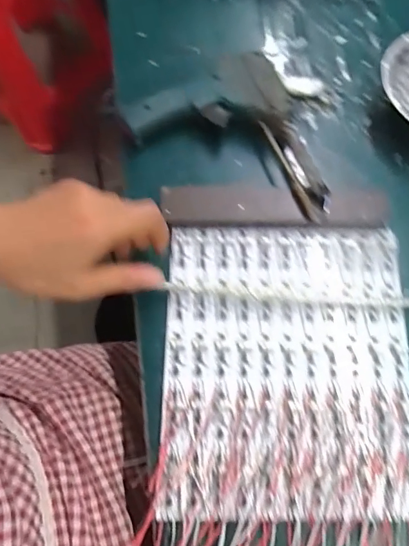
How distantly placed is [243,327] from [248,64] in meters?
0.245

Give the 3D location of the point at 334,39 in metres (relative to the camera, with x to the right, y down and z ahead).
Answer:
(0.139, -0.246, 0.445)

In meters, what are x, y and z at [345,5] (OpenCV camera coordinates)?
(0.157, -0.294, 0.464)

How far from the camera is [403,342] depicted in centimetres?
33.3

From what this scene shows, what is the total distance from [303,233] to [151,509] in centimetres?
24.7

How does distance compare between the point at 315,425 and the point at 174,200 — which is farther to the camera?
the point at 174,200

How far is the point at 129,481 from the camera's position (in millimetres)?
383

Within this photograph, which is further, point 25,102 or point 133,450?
point 25,102

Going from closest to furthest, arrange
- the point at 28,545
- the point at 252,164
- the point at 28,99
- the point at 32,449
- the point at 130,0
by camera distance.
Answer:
1. the point at 28,545
2. the point at 32,449
3. the point at 252,164
4. the point at 130,0
5. the point at 28,99

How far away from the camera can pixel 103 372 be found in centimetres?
43.8

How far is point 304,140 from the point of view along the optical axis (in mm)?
405

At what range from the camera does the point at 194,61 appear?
428mm

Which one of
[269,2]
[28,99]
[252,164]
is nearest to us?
[252,164]

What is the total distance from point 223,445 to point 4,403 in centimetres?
20.4

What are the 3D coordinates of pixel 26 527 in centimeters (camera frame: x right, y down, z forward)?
(-12.5, 18.2, 30.6)

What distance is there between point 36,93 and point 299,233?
3.948 feet

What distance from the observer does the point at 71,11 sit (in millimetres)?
1084

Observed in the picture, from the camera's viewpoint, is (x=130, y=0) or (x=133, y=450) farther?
(x=130, y=0)

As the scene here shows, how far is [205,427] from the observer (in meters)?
0.313

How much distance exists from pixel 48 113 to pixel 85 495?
1.246 metres

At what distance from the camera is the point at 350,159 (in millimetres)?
397

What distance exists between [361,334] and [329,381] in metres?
0.048

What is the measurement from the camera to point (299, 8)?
46.2cm
